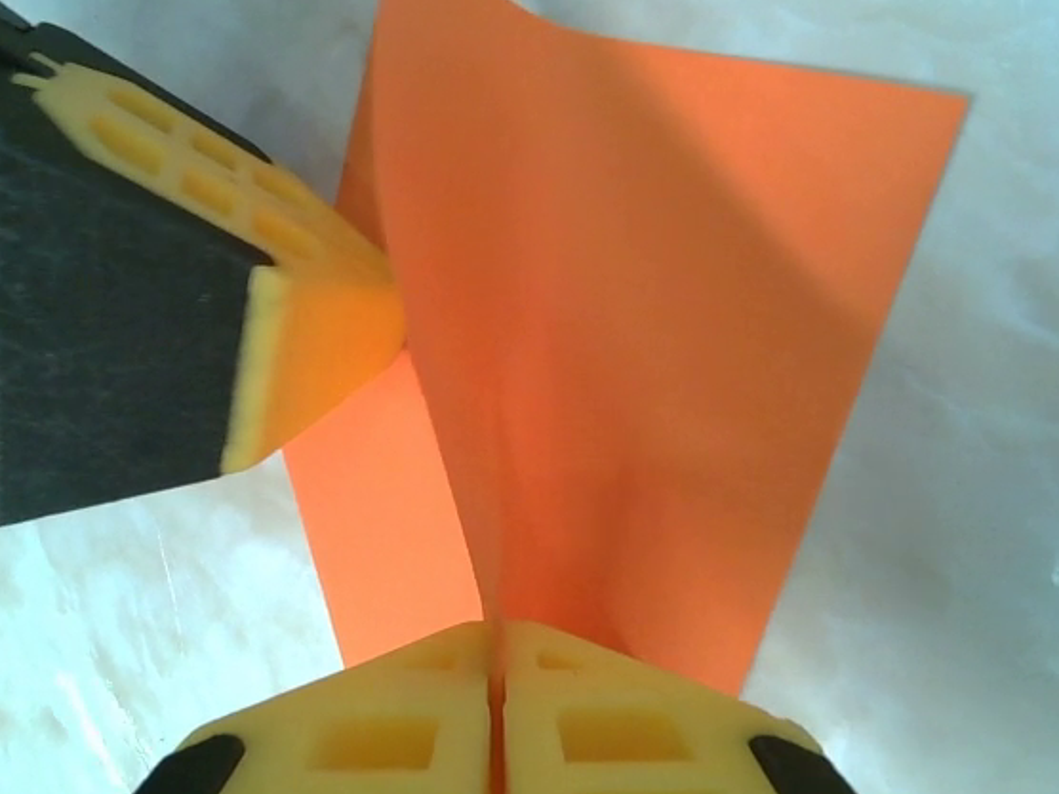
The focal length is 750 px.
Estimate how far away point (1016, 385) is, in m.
0.097
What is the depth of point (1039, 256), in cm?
9.5
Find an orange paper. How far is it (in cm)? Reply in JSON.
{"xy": [650, 240], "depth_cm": 11.7}
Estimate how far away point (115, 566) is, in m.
0.179
